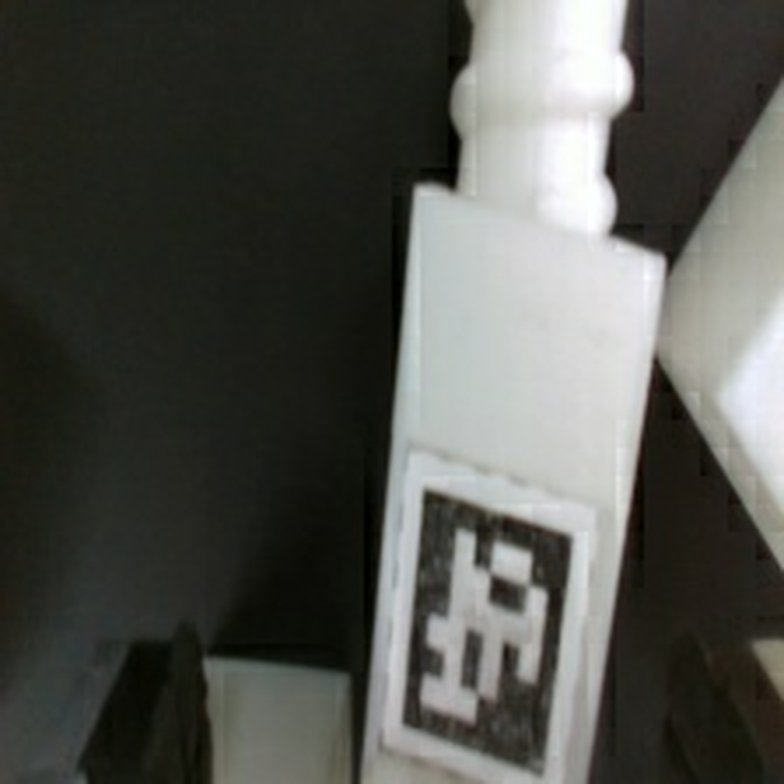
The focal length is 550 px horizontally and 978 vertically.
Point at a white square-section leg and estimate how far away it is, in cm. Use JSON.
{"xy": [509, 421], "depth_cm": 7.0}
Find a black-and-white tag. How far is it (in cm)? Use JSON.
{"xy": [484, 614], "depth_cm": 7.4}
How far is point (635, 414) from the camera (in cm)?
6.8
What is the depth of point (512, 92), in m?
0.071
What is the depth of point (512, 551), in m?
0.072
